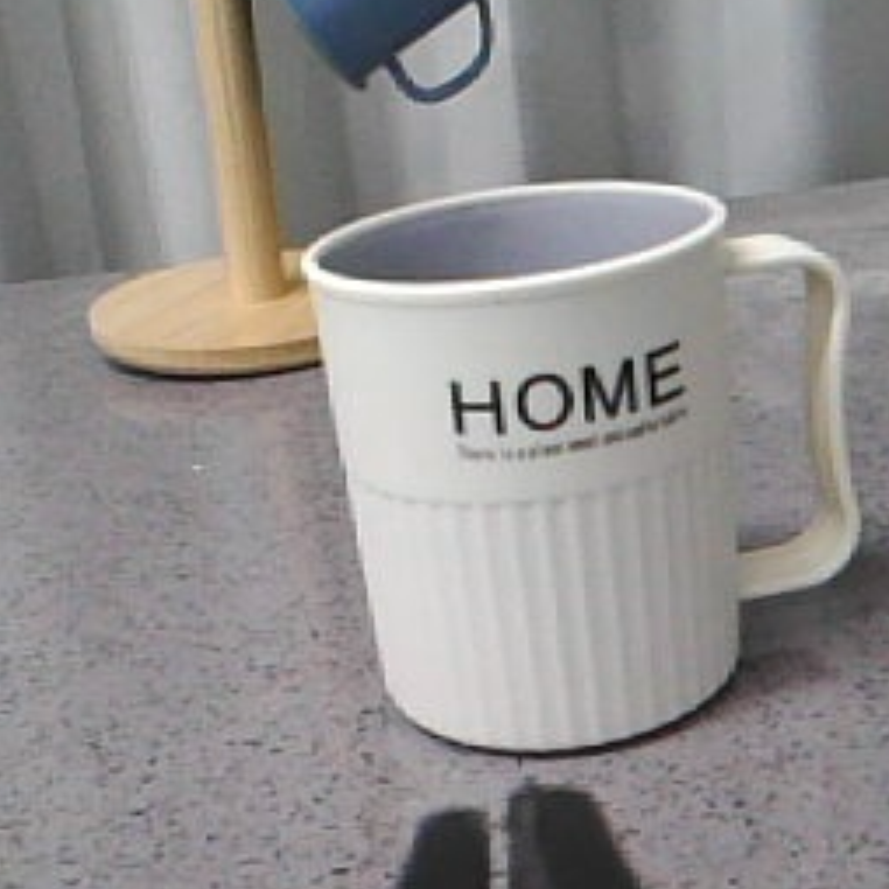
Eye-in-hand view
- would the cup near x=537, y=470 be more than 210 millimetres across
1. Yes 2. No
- 2
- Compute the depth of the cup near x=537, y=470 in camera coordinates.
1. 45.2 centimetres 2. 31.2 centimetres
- 2
